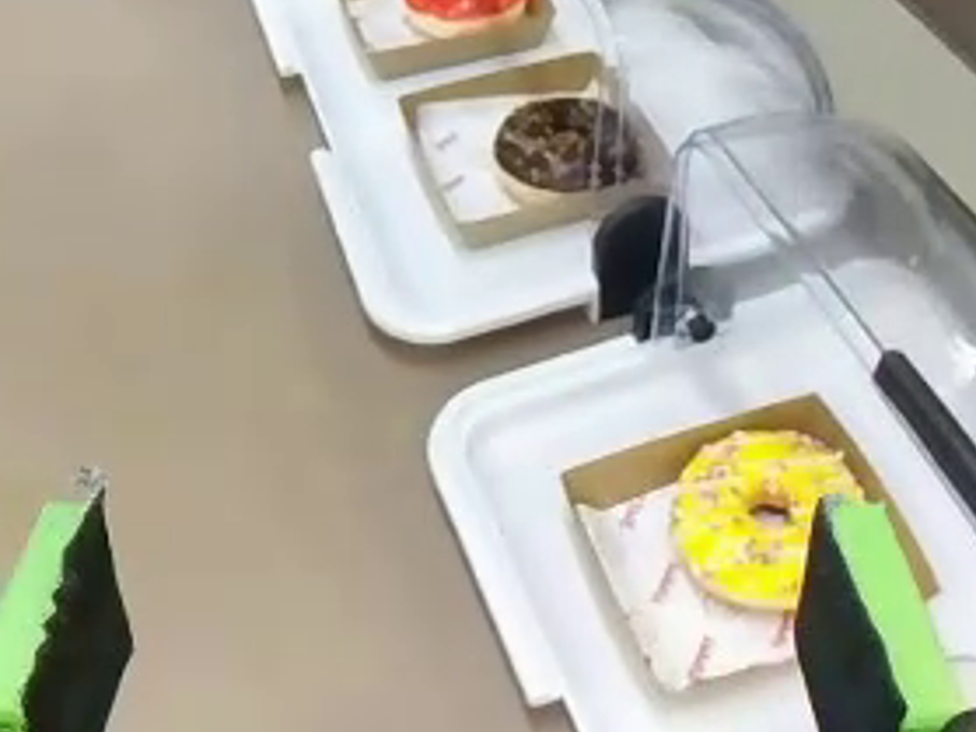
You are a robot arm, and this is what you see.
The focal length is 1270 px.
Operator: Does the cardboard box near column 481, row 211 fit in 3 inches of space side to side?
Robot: no
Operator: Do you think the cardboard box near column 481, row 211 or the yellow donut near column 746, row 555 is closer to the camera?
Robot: Going with the yellow donut.
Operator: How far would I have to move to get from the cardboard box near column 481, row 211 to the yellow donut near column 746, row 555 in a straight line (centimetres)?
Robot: Around 28.9 centimetres, point to point.
